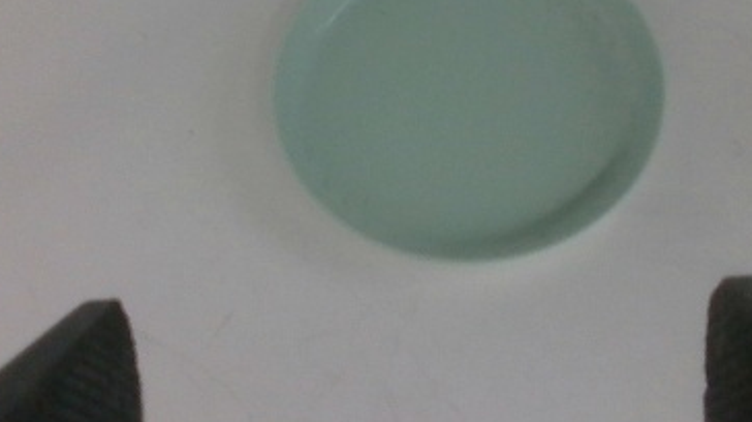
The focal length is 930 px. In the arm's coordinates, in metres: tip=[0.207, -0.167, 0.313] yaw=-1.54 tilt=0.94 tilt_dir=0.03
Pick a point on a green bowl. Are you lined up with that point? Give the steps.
Green bowl: pixel (470, 94)
Going straight down, the gripper lands: below the image
Gap right in the image ≈ 0.028 m
Gap up in the image ≈ 0.223 m
Image right, in the arm's axes = (cos(yaw), sin(yaw)) = (cos(-1.54), sin(-1.54)) = (0.031, -1.000)
Image up, in the arm's axes = (-sin(yaw), cos(yaw)) = (1.000, 0.031)
Move = gap right · image right + gap up · image up = 0.028 · (0.031, -1.000) + 0.223 · (1.000, 0.031) = (0.224, -0.021) m
Target = tip + move = (0.207, -0.167) + (0.224, -0.021) = (0.431, -0.188) m
Distance to move = √(0.224² + (-0.021)²) = 0.225 m
Lined up (within 0.02 m)? 0.225 ≥ 0.02, so no
